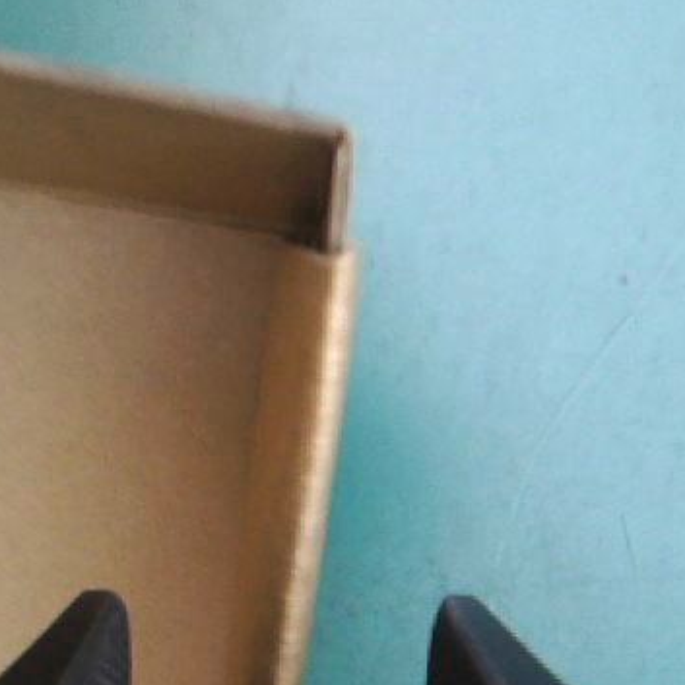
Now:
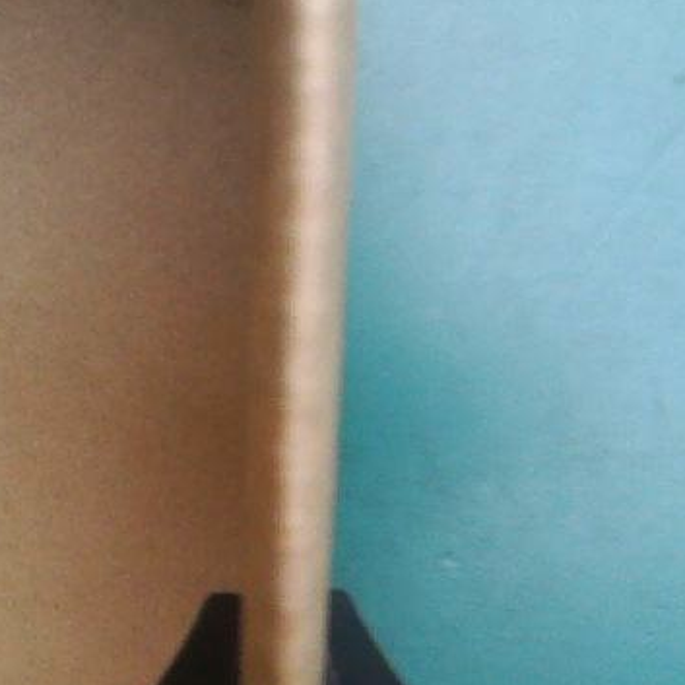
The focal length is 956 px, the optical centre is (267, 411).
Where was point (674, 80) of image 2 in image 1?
[617, 281]
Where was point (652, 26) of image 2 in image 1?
[598, 240]
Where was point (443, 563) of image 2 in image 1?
hidden
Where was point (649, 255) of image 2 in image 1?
[603, 413]
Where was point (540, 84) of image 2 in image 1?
[513, 282]
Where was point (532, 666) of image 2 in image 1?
out of view
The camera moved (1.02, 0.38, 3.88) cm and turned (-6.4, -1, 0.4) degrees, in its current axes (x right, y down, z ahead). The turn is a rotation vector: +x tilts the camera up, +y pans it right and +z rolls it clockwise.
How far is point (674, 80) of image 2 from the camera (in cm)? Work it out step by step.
In image 1: (617, 281)
Lens distortion: small
With the camera's turn undone = (617, 281) rotated by (6.4, 1, -0.4) degrees = (643, 166)
Shift in y = 166 - 80 = 86 px
Pixels from centre = 166 - 411 = -245 px
Depth = (focal length * move down - pixels from centre * move ahead) / shift = (956 * 0.38 - (-245) * 3.88) / 86 = (363.28 - (-950.6)) / 86 = 1313.88 / 86 = 15.3 cm
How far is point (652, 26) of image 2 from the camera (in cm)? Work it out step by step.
In image 1: (598, 240)
Lens distortion: small
With the camera's turn undone = (598, 240) rotated by (6.4, 1, -0.4) degrees = (624, 123)
Shift in y = 123 - 26 = 97 px
Pixels from centre = 123 - 411 = -288 px
Depth = (focal length * move down - pixels from centre * move ahead) / shift = (956 * 0.38 - (-288) * 3.88) / 97 = (363.28 - (-1117.44)) / 97 = 1480.72 / 97 = 15.3 cm
